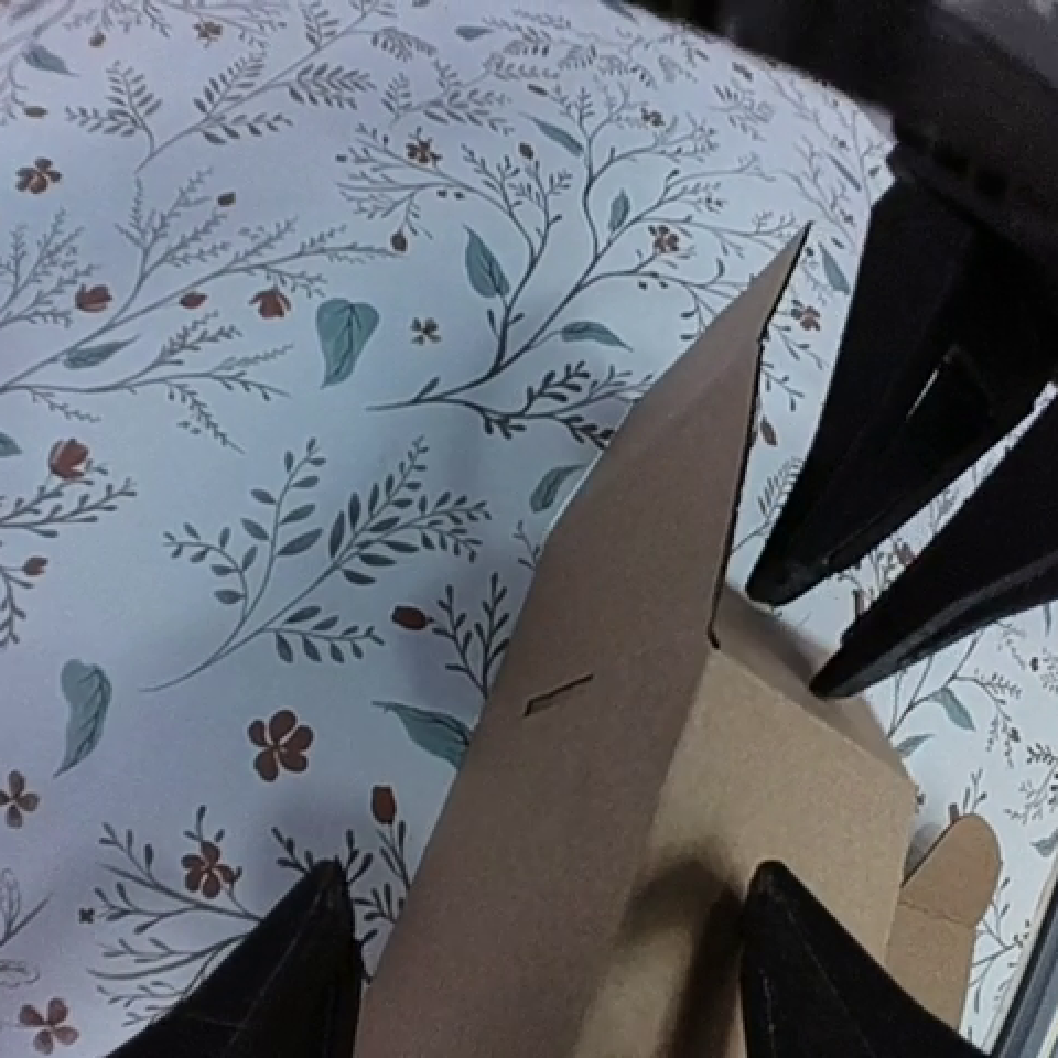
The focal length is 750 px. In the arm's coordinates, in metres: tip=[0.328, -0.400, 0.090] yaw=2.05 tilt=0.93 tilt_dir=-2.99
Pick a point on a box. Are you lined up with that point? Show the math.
Box: at (657, 754)
Spot straight below the gripper: (471, 889)
Error right in the image ≈ 0.014 m
Error up in the image ≈ 0.021 m
Image right, in the arm's axes = (cos(yaw), sin(yaw)) = (cos(2.05), sin(2.05)) = (-0.461, 0.887)
Image up, in the arm's axes = (-sin(yaw), cos(yaw)) = (-0.887, -0.461)
Move = error right × image right + error up × image up = 0.014 × (-0.461, 0.887) + 0.021 × (-0.887, -0.461) = (-0.025, 0.003) m
Goal = tip + move = (0.328, -0.400) + (-0.025, 0.003) = (0.303, -0.397) m
Distance to move = √((-0.025)² + 0.003²) = 0.025 m
Lined up (within 0.02 m)? 0.025 ≥ 0.02, so no
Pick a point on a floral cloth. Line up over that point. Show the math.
Floral cloth: at (261, 307)
Spot straight below the gripper: (471, 889)
Error right in the image ≈ -0.058 m
Error up in the image ≈ 0.154 m
Image right, in the arm's axes = (cos(yaw), sin(yaw)) = (cos(2.05), sin(2.05)) = (-0.461, 0.887)
Image up, in the arm's axes = (-sin(yaw), cos(yaw)) = (-0.887, -0.461)
Move = error right × image right + error up × image up = -0.058 × (-0.461, 0.887) + 0.154 × (-0.887, -0.461) = (-0.110, -0.122) m
Goal = tip + move = (0.328, -0.400) + (-0.110, -0.122) = (0.218, -0.522) m
Distance to move = √((-0.110)² + (-0.122)²) = 0.164 m
Lined up to begin with (within 0.02 m)? 0.164 ≥ 0.02, so no
